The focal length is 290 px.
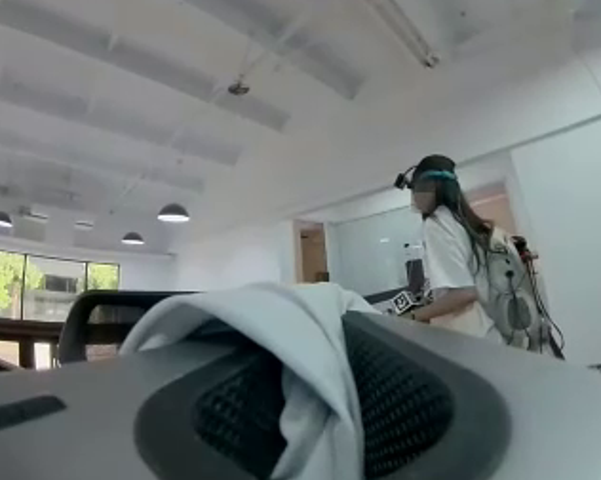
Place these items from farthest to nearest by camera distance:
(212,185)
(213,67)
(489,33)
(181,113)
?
(212,185)
(181,113)
(213,67)
(489,33)

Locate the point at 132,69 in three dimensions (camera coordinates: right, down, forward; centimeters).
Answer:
(-206.0, -190.9, 279.7)

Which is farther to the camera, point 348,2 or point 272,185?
point 272,185

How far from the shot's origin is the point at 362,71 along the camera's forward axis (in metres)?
3.10

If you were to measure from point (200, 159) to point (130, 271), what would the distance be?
381.9 centimetres

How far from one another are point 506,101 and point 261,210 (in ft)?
13.08

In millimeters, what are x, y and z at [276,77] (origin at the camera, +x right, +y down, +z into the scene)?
(-338, -2042, 3269)

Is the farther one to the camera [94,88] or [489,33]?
[94,88]

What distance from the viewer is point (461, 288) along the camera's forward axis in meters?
0.99

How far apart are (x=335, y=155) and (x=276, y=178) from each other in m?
1.27

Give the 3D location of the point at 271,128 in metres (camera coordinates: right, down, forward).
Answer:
(-0.493, -1.749, 4.332)

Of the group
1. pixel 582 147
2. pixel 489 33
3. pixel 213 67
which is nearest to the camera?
pixel 582 147

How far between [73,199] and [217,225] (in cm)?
345.9

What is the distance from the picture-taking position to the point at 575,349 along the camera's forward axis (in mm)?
1940

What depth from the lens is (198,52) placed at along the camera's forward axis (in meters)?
2.81

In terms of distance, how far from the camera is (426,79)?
2.75 m

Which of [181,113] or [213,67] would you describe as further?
[181,113]

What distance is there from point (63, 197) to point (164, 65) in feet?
14.95

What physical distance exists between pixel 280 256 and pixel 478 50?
4121 mm

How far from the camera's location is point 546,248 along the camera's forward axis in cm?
214.2

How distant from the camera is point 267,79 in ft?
10.90

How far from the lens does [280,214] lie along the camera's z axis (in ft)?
15.26

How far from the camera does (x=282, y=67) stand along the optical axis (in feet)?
10.09
